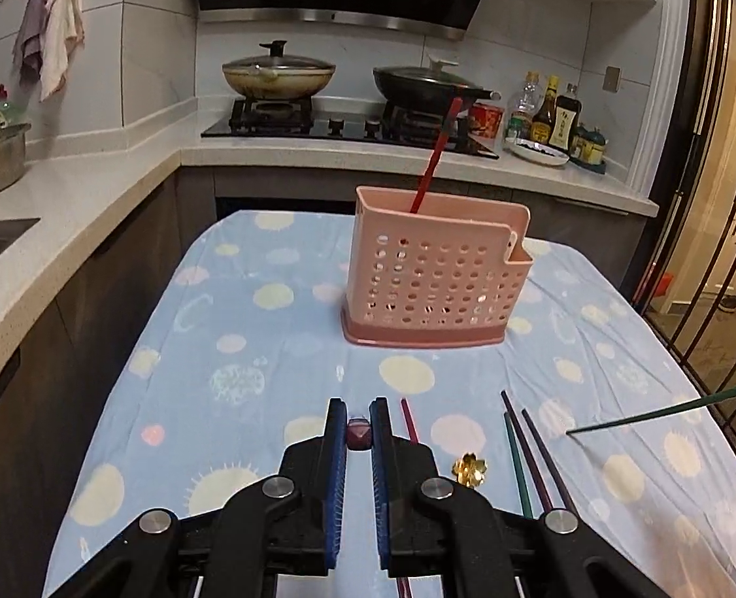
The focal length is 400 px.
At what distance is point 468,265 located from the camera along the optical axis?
0.372 metres

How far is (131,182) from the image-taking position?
58.4cm

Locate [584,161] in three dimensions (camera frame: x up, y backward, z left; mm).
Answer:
(470, -1172, -739)

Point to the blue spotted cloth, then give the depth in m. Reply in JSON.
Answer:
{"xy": [252, 376], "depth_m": 0.351}

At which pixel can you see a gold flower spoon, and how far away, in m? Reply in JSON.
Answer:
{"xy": [471, 468], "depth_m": 0.291}

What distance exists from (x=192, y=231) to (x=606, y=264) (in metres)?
1.192

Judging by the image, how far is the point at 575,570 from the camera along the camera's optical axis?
0.048 meters

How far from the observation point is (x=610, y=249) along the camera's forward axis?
1.069 m

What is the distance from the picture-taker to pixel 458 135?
1.072 metres

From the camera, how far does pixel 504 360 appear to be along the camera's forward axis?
1.371ft

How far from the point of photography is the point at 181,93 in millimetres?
1076

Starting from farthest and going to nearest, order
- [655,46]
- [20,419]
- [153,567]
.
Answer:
[655,46], [20,419], [153,567]

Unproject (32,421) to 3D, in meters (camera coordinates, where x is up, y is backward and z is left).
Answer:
(-0.140, -0.326, 0.385)

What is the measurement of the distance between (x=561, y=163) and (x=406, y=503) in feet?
3.885

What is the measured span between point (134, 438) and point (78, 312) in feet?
0.956

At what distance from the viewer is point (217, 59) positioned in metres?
1.153

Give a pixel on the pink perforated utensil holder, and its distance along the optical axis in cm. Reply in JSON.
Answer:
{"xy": [436, 286], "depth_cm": 38.4}

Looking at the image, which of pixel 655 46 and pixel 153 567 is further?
pixel 655 46

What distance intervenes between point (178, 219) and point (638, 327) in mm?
964

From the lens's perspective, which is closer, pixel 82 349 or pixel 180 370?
pixel 180 370

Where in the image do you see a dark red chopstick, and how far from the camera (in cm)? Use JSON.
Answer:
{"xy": [360, 440], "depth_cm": 12.3}
